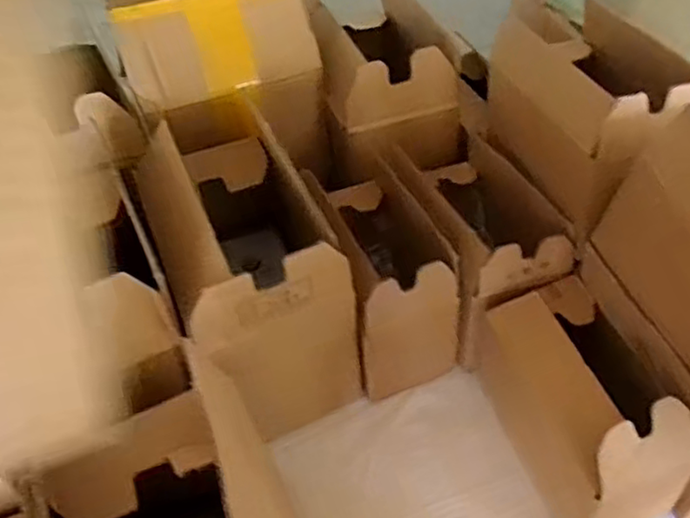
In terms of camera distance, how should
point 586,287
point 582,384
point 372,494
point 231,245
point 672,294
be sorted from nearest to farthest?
point 672,294 → point 582,384 → point 586,287 → point 372,494 → point 231,245

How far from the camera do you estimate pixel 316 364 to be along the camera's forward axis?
1.848 feet

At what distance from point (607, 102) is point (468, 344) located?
0.832ft

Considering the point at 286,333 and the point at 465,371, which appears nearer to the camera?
the point at 286,333

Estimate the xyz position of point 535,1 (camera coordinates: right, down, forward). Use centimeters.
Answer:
(20.6, -27.8, 69.2)

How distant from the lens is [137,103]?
2.056ft

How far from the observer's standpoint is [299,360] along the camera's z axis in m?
0.55

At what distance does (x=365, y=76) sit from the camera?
0.64 m

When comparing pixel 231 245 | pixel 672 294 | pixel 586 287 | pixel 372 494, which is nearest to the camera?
pixel 672 294

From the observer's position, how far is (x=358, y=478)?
2.015 feet

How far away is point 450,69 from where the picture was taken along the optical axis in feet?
2.12

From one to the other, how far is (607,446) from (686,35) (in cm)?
41.5

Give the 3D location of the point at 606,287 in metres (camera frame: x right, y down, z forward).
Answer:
(0.213, 0.023, 0.517)

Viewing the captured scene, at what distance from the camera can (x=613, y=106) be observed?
45.8cm

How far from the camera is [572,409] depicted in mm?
498

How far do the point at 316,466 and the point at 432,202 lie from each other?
0.878ft

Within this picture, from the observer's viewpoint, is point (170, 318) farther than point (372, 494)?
No

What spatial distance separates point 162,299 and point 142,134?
206 mm

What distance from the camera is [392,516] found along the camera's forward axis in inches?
23.75

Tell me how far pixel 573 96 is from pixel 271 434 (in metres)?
0.39

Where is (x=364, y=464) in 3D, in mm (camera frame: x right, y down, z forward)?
(18, 195, 619)

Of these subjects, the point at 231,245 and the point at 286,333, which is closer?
the point at 286,333

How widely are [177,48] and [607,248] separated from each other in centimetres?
43.4
